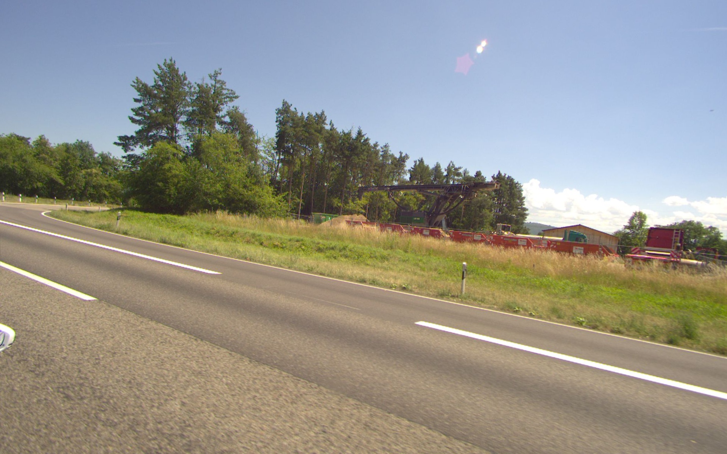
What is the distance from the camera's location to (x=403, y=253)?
21.1 meters

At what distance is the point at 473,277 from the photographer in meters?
16.3

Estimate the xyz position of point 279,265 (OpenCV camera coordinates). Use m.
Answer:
(-3.29, 1.03, 14.36)

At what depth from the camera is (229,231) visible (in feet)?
86.1

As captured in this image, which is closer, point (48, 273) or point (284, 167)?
point (48, 273)

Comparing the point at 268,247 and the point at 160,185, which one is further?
the point at 160,185

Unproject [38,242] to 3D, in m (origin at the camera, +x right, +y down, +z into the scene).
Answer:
(-10.61, 0.17, 12.13)

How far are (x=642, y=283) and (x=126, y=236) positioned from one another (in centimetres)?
2448

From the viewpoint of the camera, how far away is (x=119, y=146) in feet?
145

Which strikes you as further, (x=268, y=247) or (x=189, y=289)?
(x=268, y=247)

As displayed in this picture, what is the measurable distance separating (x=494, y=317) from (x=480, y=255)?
11768mm

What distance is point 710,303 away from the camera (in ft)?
45.2

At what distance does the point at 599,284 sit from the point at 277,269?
13.5 meters

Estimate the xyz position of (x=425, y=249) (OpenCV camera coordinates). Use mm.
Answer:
(3467, 672, 21518)

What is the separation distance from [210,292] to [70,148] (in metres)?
88.0

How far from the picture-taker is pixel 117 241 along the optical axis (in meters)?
16.2

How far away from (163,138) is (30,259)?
134 feet

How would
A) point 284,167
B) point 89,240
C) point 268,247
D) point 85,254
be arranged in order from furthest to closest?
1. point 284,167
2. point 268,247
3. point 89,240
4. point 85,254

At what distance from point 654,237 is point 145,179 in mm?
51766

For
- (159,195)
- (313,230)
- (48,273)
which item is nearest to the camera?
(48,273)

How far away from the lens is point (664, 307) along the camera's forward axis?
12852 mm

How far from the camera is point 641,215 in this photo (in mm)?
78461

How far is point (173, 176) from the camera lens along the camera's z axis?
42.8 meters
